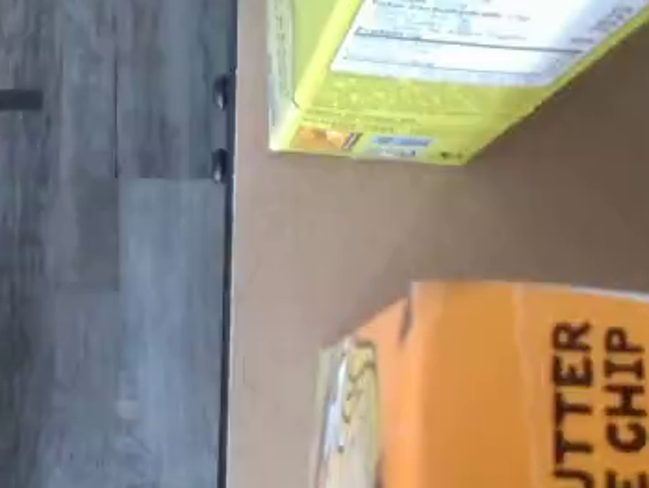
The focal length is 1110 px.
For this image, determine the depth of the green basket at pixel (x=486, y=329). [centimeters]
not in view

